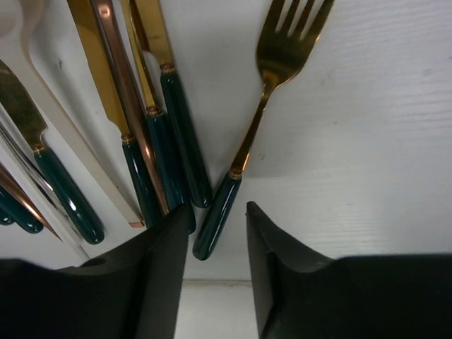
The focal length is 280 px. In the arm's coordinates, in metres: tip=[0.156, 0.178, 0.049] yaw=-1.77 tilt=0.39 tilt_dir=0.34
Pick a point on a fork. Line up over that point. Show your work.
Fork: at (283, 51)
Spot straight below the gripper: (226, 184)
Gap right in the image ≈ 0.028 m
Gap up in the image ≈ 0.074 m
Image right, in the arm's axes = (cos(yaw), sin(yaw)) = (cos(-1.77), sin(-1.77)) = (-0.198, -0.980)
Image up, in the arm's axes = (-sin(yaw), cos(yaw)) = (0.980, -0.198)
Move = gap right × image right + gap up × image up = 0.028 × (-0.198, -0.980) + 0.074 × (0.980, -0.198) = (0.067, -0.042) m
New position = tip + move = (0.156, 0.178) + (0.067, -0.042) = (0.223, 0.136) m
Distance to move = √(0.067² + (-0.042)²) = 0.079 m
Already lined up (within 0.02 m)? 0.079 ≥ 0.02, so no
